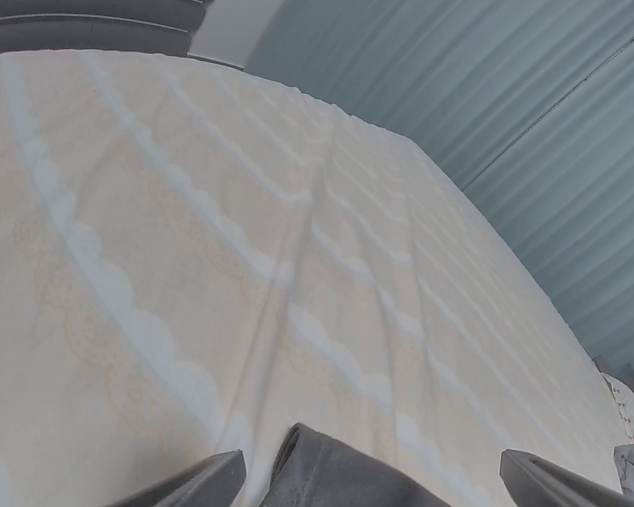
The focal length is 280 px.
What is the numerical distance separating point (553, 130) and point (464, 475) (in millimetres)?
1582

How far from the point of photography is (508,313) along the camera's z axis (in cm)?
39.3

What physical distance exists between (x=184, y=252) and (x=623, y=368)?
2.21 m

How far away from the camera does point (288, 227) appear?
7.82 inches

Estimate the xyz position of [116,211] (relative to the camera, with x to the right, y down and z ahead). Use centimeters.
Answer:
(-10.0, -2.5, 13.3)

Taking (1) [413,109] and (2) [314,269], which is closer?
(2) [314,269]

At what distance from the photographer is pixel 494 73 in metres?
1.15

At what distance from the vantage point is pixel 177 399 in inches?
3.56

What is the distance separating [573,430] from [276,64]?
2.24 meters

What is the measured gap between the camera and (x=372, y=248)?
0.817 ft

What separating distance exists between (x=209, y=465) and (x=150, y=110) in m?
0.25

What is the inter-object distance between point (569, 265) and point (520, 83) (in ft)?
3.17

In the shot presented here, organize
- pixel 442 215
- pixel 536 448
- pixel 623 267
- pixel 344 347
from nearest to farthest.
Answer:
pixel 344 347 → pixel 536 448 → pixel 442 215 → pixel 623 267

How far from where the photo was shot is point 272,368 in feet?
0.40

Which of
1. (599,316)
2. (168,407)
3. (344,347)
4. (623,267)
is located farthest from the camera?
(599,316)

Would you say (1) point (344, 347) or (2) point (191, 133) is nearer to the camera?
(1) point (344, 347)

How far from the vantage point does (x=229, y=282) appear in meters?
0.14

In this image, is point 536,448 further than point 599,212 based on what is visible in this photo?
No

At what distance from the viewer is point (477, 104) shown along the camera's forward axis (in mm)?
1242

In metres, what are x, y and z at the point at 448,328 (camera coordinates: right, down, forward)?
(0.120, 0.066, 0.237)

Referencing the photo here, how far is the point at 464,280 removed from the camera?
35.2 cm

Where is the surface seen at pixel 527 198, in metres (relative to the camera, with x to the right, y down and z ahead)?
(1.031, -0.329, 1.204)

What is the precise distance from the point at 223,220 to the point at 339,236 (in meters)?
0.10
